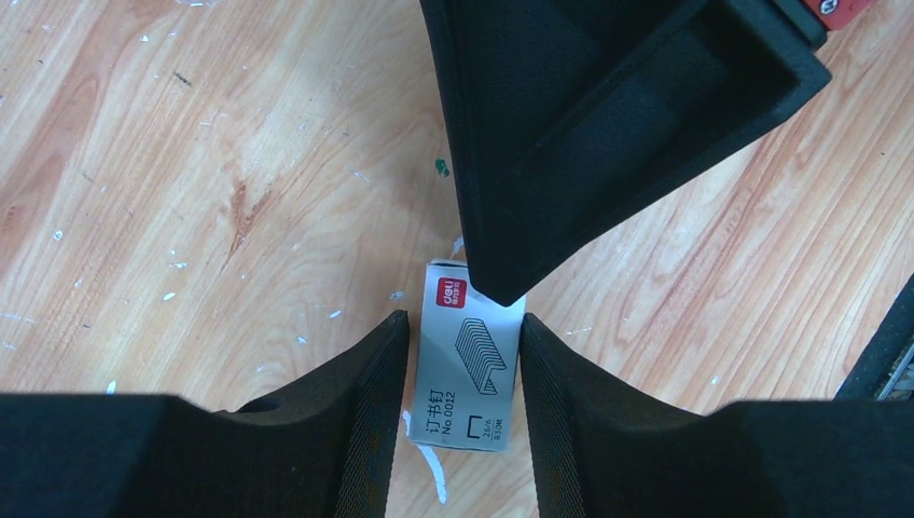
Hey, is the white scrap at <435, 464> within 9.5 cm of your fingertips right now?
1: No 2: Yes
Answer:
2
